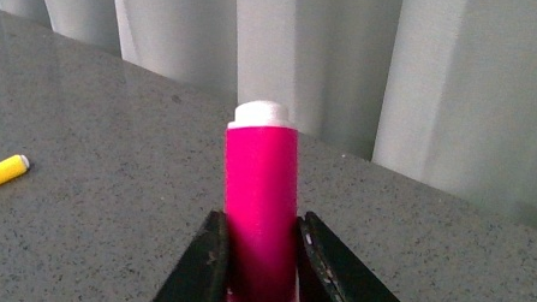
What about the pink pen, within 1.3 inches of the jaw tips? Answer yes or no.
Yes
